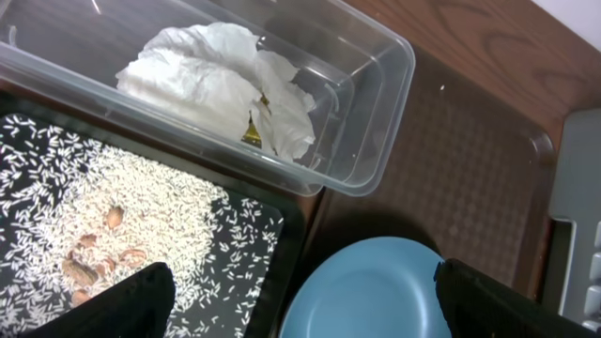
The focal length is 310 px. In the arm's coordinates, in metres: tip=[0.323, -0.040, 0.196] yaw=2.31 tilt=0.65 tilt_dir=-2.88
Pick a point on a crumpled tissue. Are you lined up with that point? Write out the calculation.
Crumpled tissue: pixel (217, 85)
Spot straight below the gripper: (230, 227)
Gap right in the image ≈ -0.021 m
Gap up in the image ≈ 0.108 m
Image right, in the arm's axes = (cos(yaw), sin(yaw)) = (cos(2.31), sin(2.31)) = (-0.674, 0.739)
Image up, in the arm's axes = (-sin(yaw), cos(yaw)) = (-0.739, -0.674)
Move = gap right × image right + gap up × image up = -0.021 × (-0.674, 0.739) + 0.108 × (-0.739, -0.674) = (-0.066, -0.088) m
Target = tip + move = (0.323, -0.040) + (-0.066, -0.088) = (0.257, -0.128) m
Length of the move = √((-0.066)² + (-0.088)²) = 0.110 m
Lined up (within 0.02 m)? 0.110 ≥ 0.02, so no
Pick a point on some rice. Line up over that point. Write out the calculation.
Rice: pixel (123, 207)
Spot straight below the gripper: (230, 227)
Gap right in the image ≈ -0.089 m
Gap up in the image ≈ 0.018 m
Image right, in the arm's axes = (cos(yaw), sin(yaw)) = (cos(2.31), sin(2.31)) = (-0.674, 0.739)
Image up, in the arm's axes = (-sin(yaw), cos(yaw)) = (-0.739, -0.674)
Move = gap right × image right + gap up × image up = -0.089 × (-0.674, 0.739) + 0.018 × (-0.739, -0.674) = (0.047, -0.078) m
Target = tip + move = (0.323, -0.040) + (0.047, -0.078) = (0.370, -0.118) m
Length of the move = √(0.047² + (-0.078)²) = 0.091 m
Lined up already (within 0.02 m)? 0.091 ≥ 0.02, so no
